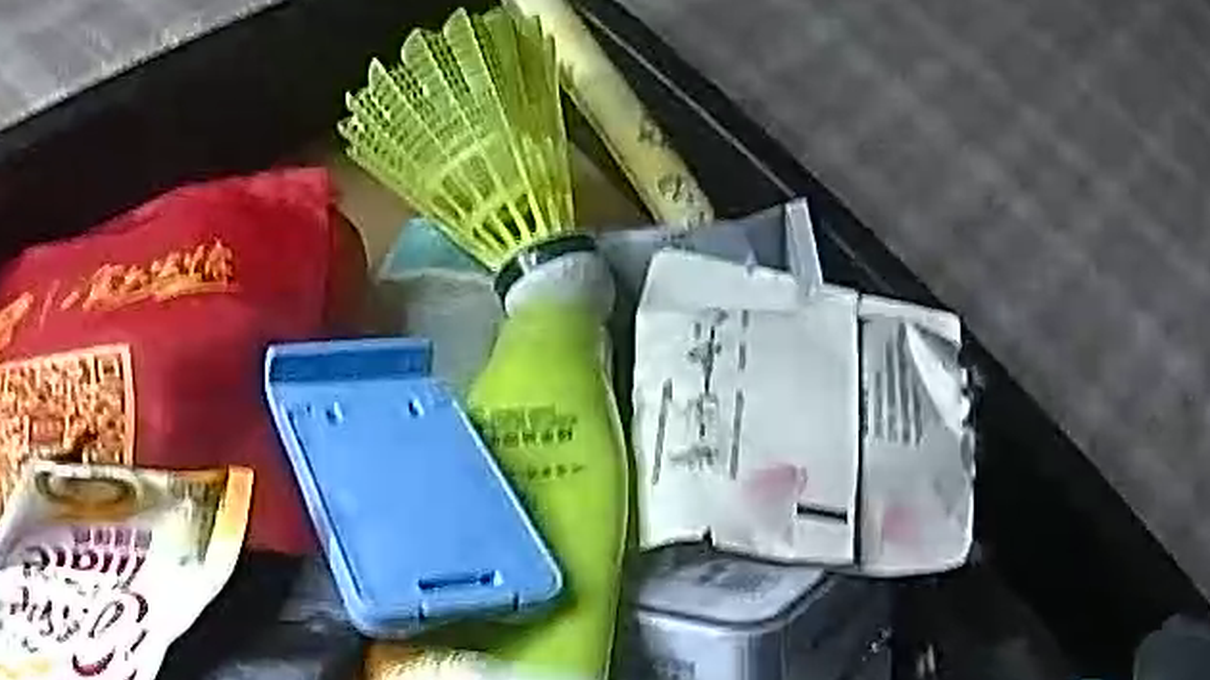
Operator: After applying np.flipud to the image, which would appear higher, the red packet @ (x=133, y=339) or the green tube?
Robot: The green tube
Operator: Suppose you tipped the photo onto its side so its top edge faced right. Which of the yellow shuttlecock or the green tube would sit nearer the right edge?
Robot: The yellow shuttlecock
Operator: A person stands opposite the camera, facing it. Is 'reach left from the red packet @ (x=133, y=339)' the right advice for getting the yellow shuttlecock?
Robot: Yes
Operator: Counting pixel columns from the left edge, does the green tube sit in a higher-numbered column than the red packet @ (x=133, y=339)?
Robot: Yes
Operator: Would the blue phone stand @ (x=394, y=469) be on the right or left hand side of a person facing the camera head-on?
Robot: Right
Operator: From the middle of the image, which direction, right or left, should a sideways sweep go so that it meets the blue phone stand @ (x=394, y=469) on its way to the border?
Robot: Left
